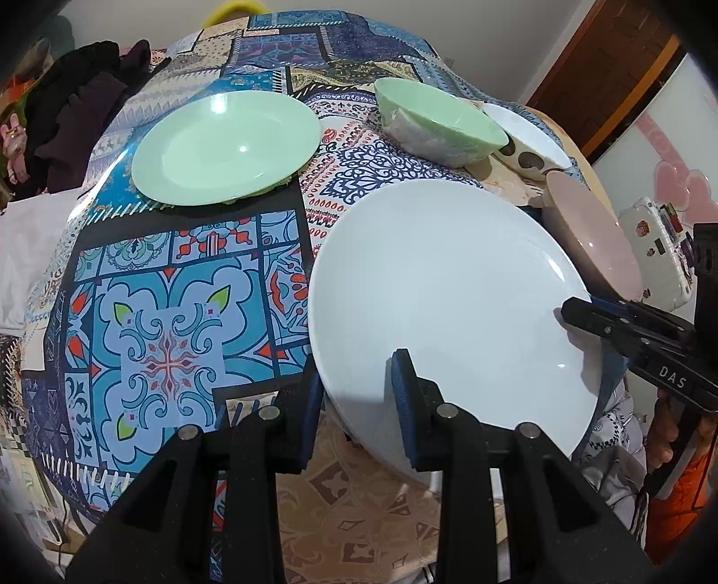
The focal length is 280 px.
depth check: the spot at pixel (207,185) beyond the white plate near (449,297)?
yep

depth check: the patterned tablecloth near (171,315) beyond the spot at pixel (225,144)?
nope

depth check: the spot at pixel (185,239) beyond the spot at pixel (247,80)?
nope

depth check: the spot at pixel (524,223) beyond the spot at pixel (256,134)?
nope

Find the depth of the spot at pixel (204,164).
about 19.4 centimeters

If I drew a straight line from the white plate near (449,297) to the spot at pixel (524,223), how long would it be?
about 9.0 centimeters

Give me the direct distance from the spot at pixel (185,239) to the patterned tablecloth near (171,315).
about 5.5 centimeters

